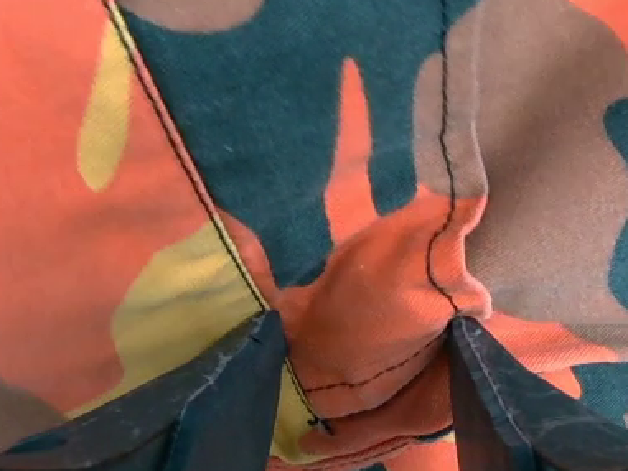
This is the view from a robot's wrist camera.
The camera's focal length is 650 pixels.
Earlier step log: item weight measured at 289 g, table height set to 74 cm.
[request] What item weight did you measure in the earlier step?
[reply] You measured an item weight of 289 g.
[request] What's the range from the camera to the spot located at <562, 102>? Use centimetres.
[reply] Around 13.5 centimetres.
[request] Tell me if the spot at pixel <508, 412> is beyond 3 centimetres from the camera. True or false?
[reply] True.
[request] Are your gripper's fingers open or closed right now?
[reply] Your gripper is open, with a gap between its two fingers.
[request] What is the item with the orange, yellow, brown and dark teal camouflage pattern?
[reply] It is a piece of fabric with stitched seams, possibly a garment.
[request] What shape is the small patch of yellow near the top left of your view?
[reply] It is a long, narrow shape with a rounded lower end.
